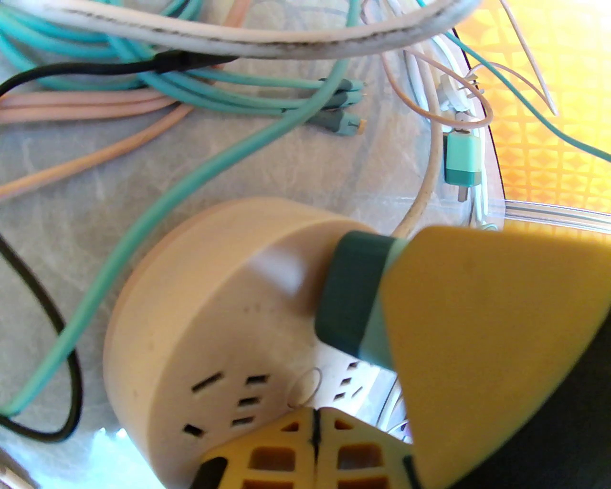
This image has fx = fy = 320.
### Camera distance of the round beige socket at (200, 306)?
5.3 centimetres

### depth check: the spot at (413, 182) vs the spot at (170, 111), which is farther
the spot at (413, 182)

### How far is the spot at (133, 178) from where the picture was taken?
7.5 centimetres

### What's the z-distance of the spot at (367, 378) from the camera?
11.4 centimetres

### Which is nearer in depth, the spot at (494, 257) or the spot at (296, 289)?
the spot at (494, 257)

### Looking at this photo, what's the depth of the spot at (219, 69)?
8.2 centimetres

